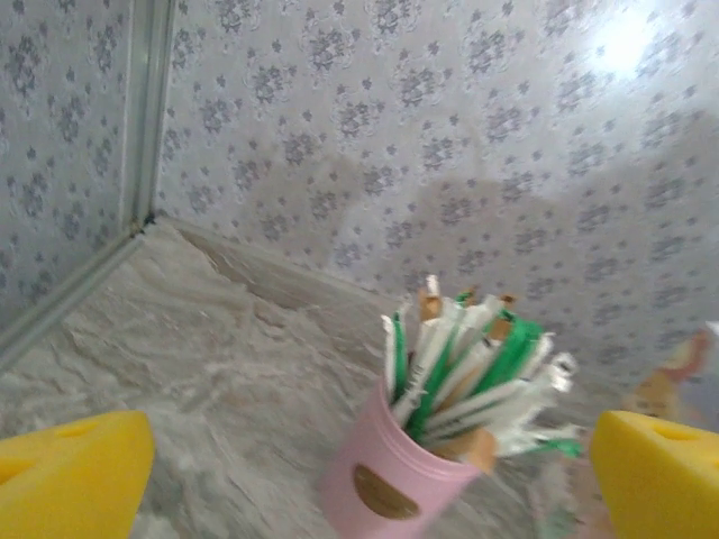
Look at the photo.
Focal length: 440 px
I want to know how far the spot at [624, 387] is from the camera. In centimeters, please. Format: JSON
=> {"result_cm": 71.7}
How far is the spot at [47, 135] from me, looking through this camera, in centimeters? Format: JSON
=> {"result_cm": 42.9}
How far apart, point to point, are the spot at [145, 467] and the spot at [624, 387], in centimeters? Format: JSON
=> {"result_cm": 79.8}
How far off is the spot at [145, 467] from whoever took this picture, in centimeters? Format: JSON
=> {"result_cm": 9.2}
What's the length of the vector from the spot at [389, 468] to the spot at [47, 135], in centimeters? Format: JSON
=> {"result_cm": 44.5}
The spot at [300, 277] and the spot at [697, 400]: distance, in centimeters? Format: JSON
=> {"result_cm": 47.5}
In this image, which is closer: the spot at [300, 277] or the spot at [389, 468]? Format: JSON
=> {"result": "spot at [389, 468]"}
Work out how far the spot at [557, 361] is from the camera's viewpoint. In centimeters, please. Format: JSON
=> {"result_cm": 32.2}
